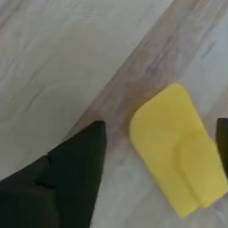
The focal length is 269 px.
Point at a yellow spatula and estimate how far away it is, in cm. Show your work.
Pixel: (179, 153)
Edges: (150, 171), (207, 134)
Apparent size = sqrt((207 - 150)**2 + (171 - 134)**2) = 68 px
Real size ~ 2.8 cm
Depth = focal length * real size / apparent size = 269 * 2.8 / 68 = 11.1 cm
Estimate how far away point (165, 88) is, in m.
0.105
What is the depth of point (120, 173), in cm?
10.5
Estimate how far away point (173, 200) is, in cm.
10.8
